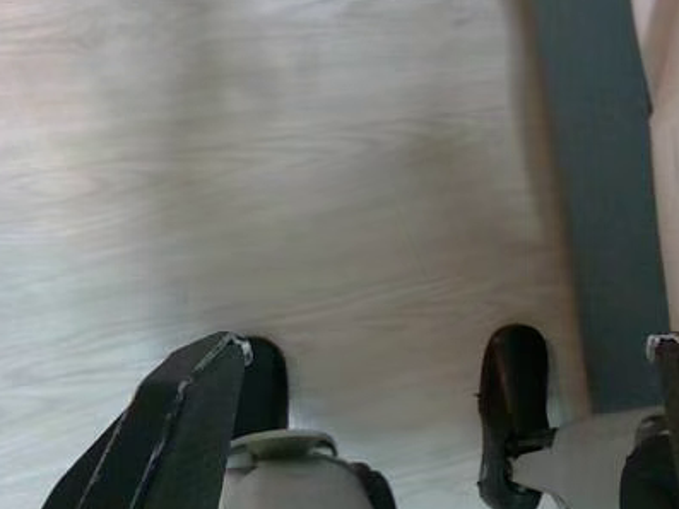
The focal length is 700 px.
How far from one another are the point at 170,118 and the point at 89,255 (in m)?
0.14

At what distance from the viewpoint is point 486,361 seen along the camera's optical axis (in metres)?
0.67

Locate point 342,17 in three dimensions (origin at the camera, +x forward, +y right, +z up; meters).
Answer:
(0.677, 0.004, 0.231)

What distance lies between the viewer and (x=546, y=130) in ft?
2.28

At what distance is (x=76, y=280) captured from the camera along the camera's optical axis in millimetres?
629

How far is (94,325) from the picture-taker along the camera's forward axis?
0.63 meters

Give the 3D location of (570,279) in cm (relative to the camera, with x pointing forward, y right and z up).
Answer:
(69.2, 23.5, -2.5)

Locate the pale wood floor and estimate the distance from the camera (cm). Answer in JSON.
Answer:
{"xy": [188, 96], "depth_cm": 65.3}

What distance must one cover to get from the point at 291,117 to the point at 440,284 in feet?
0.71

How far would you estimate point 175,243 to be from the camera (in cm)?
64.3

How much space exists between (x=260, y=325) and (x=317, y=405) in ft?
0.30

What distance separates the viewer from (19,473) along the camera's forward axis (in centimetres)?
61.5

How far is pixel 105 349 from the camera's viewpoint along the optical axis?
627mm

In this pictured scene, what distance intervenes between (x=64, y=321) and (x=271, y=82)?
28.3 centimetres

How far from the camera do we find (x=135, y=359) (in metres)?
0.63
